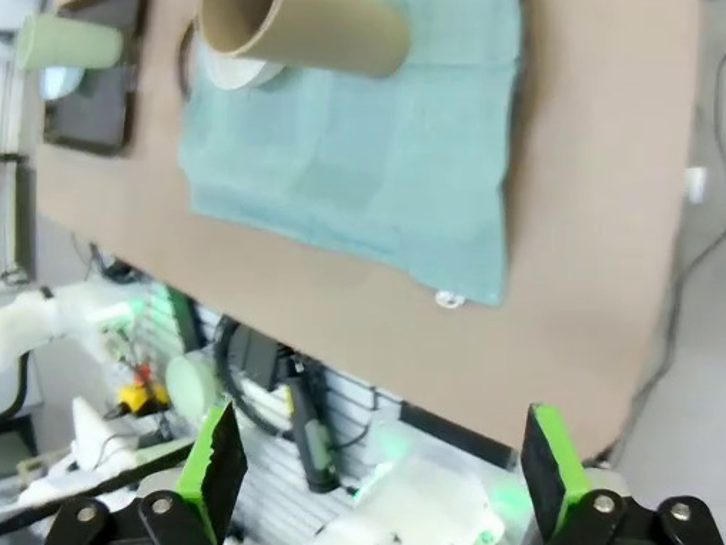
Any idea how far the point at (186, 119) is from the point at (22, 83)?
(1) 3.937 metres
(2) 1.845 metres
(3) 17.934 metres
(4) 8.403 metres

(1)

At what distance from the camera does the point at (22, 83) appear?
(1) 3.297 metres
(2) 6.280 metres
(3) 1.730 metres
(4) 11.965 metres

(1)

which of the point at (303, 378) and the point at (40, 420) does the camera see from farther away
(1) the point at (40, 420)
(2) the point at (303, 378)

(1)

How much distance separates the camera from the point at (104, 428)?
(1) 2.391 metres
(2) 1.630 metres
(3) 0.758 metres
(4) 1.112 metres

(4)

